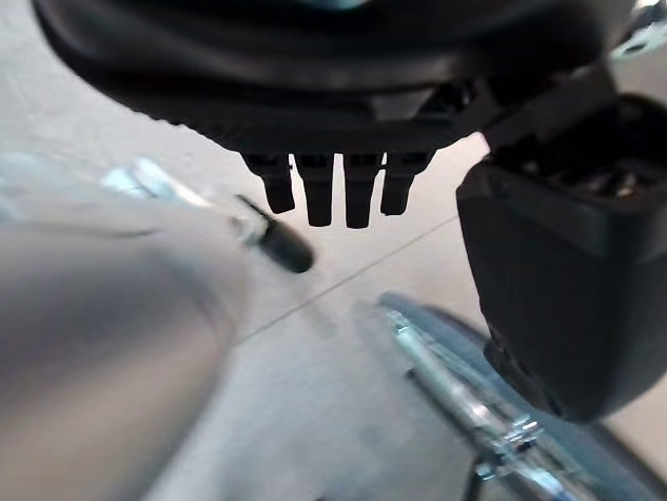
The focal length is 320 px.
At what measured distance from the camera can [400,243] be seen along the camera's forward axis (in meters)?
0.619

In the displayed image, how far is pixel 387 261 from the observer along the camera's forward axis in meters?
0.615

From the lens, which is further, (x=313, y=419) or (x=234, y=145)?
(x=313, y=419)

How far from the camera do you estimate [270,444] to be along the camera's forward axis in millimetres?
585

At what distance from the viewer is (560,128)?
0.169 ft

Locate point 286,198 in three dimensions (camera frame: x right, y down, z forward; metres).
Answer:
(-0.022, -0.024, 0.150)

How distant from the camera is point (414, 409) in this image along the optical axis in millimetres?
630

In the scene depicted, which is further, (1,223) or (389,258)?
(389,258)

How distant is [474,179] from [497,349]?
2.10 inches

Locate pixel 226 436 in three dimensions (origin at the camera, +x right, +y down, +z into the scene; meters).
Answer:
(-0.194, 0.335, 0.573)

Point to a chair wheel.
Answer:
(286, 247)

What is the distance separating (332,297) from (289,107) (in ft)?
1.825

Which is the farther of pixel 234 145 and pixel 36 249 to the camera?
pixel 36 249

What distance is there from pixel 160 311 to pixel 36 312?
38 millimetres

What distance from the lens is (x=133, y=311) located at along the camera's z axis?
0.123 metres

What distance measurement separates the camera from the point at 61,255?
123mm

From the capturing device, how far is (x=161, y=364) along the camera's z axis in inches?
4.72

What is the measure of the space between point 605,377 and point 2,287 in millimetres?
159
